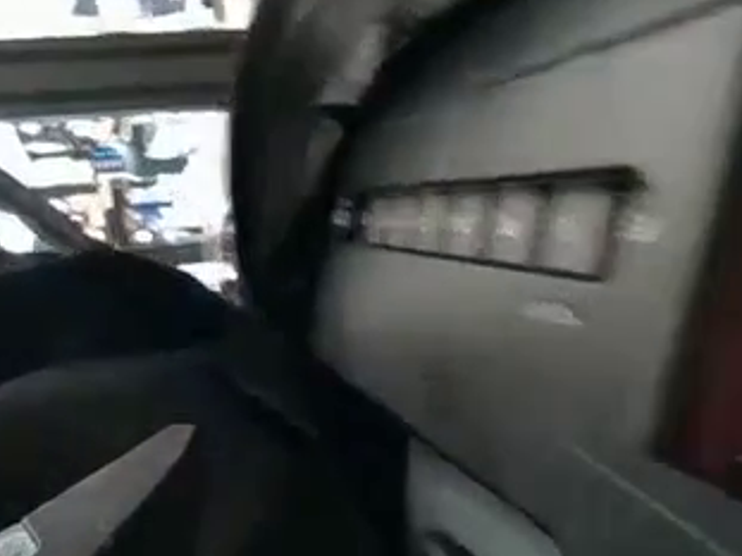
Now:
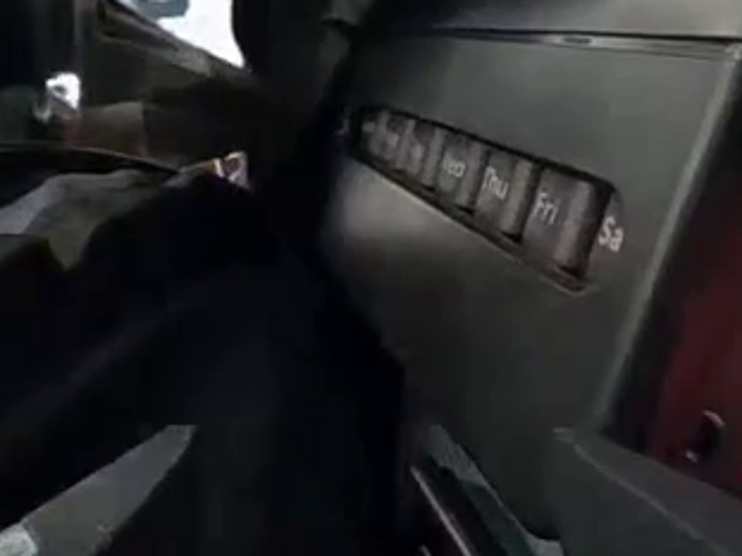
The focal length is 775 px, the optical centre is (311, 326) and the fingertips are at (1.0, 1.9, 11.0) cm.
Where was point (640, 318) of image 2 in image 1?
[675, 310]
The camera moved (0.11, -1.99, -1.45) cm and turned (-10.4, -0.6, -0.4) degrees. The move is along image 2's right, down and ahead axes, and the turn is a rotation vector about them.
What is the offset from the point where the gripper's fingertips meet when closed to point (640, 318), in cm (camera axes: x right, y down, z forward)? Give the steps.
Same point in image 1: (675, 310)
Lens distortion: small
With the camera's turn undone = (675, 310) rotated by (10.4, 0.6, 0.4) degrees = (693, 169)
Parallax in y = 169 - 318 = -149 px
Pixels from centre = 169 - 326 = -157 px
Depth = (focal length · move down - pixels from centre · move ahead) / parallax = (775 · (-1.99) - (-157) · (-1.45)) / (-149) = (-1542.25 - 227.65) / (-149) = -1769.9 / (-149) = 11.9 cm
Right of the camera = (x - centre x) · depth / focal length = (640 - 311) · 11.9 / 775 = 5.1 cm
Down from the camera = (y - centre y) · depth / focal length = (318 - 326) · 11.9 / 775 = -0.1 cm
From the fingertips = (right, down, depth) - fingertips = (5.1, -0.1, 11.9) - (1.0, 1.9, 11.0) = (4.1, -2.0, 0.9) cm
Would the fingertips close on that exact spot? no
